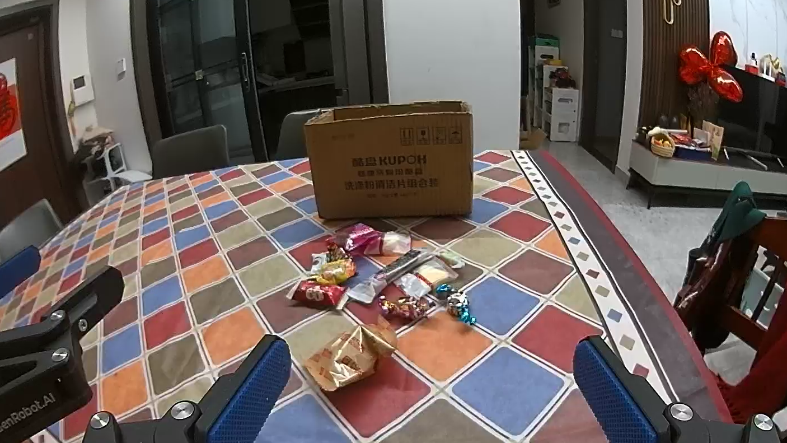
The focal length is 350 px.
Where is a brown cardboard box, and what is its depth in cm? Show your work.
Location: (366, 152)
Opposite edges: (310, 162), (472, 156)
Apparent span = √((472 - 310)² + (162 - 156)²) = 162 px
Real span ≈ 22.5 cm
Depth = focal length · real span / apparent span = 350 · 22.5 / 162 = 48.6 cm
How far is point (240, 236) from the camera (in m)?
0.49
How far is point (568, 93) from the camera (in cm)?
321.1
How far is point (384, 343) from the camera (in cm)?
25.5
